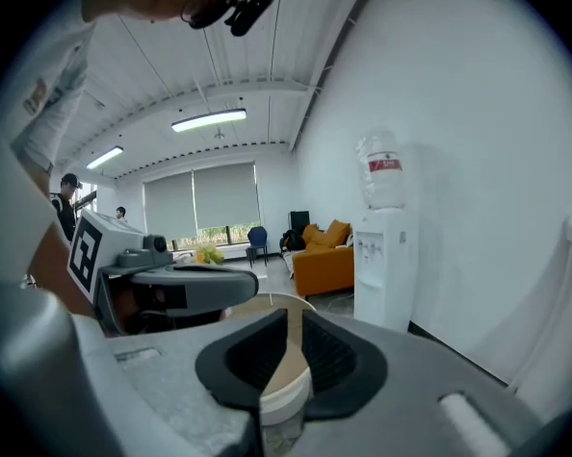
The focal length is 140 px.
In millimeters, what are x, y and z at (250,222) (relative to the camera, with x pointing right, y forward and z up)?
(-948, 3879, 158)

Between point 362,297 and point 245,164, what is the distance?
159.86 inches

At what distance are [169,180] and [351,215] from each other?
4634 mm

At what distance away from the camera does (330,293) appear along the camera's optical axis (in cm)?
152.5

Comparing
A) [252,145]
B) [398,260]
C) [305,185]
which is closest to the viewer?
[398,260]

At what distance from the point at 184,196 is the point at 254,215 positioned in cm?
205.0

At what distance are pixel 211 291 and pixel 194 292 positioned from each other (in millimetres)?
15

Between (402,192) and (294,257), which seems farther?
(294,257)

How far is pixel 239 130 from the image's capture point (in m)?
2.830

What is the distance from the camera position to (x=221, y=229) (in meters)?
3.806

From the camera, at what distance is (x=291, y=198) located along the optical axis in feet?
12.592

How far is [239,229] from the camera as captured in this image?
390.4 cm

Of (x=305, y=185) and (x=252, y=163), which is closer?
(x=305, y=185)

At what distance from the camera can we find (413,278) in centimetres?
65.5

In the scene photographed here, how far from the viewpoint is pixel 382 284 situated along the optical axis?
0.644 metres

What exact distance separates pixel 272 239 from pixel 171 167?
3.457m

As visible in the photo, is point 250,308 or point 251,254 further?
point 251,254

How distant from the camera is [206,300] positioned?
105mm

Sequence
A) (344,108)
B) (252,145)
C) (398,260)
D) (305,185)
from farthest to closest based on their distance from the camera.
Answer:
(252,145)
(305,185)
(344,108)
(398,260)

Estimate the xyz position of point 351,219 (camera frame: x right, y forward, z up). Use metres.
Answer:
(0.700, 1.476, 0.099)

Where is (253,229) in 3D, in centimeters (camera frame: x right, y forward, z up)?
(-74.7, 333.1, -2.0)

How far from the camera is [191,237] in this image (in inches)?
143.38

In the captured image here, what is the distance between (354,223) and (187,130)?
349.1 cm
